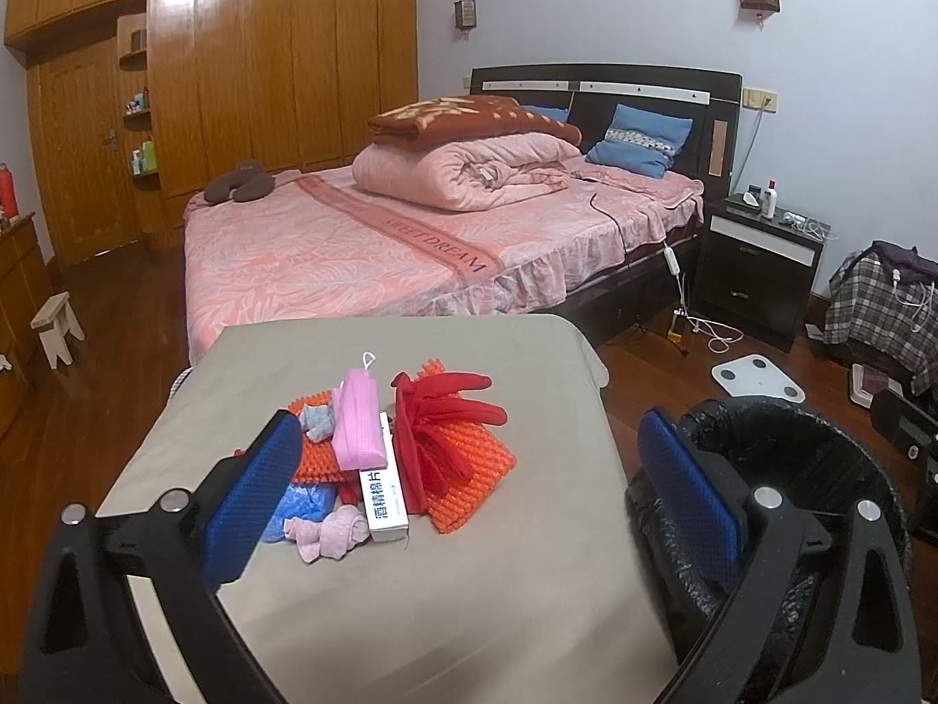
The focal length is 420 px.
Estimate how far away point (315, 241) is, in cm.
112.1
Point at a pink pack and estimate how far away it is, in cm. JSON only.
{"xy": [358, 434], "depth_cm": 30.6}
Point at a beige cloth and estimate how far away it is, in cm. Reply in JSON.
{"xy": [524, 609], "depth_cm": 24.8}
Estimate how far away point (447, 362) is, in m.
0.536
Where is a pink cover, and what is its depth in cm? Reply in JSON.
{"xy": [487, 173], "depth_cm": 131.5}
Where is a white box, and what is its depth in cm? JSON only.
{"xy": [385, 505], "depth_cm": 28.4}
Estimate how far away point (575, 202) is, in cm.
140.9
